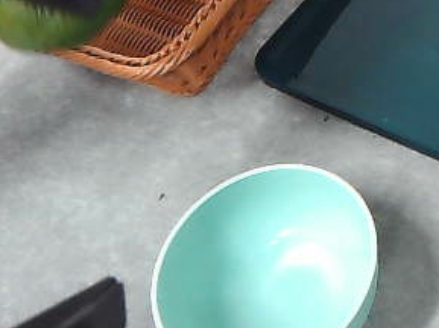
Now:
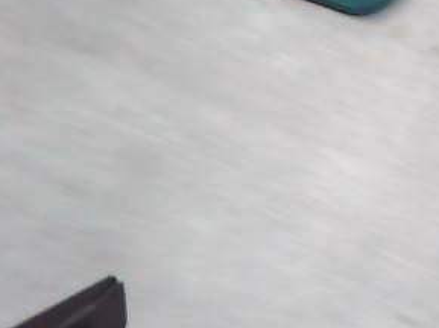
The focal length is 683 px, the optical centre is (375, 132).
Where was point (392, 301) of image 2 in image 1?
out of view
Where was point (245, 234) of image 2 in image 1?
out of view
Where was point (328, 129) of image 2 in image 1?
out of view
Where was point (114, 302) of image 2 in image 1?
on the gripper
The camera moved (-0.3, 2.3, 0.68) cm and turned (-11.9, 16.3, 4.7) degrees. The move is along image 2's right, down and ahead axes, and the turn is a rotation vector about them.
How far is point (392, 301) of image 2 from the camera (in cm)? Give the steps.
Same point in image 1: out of view, so can't triangulate
Estimated depth ≈ 33.3 cm
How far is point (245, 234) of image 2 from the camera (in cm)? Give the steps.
Same point in image 1: out of view, so can't triangulate
Estimated depth ≈ 35.0 cm
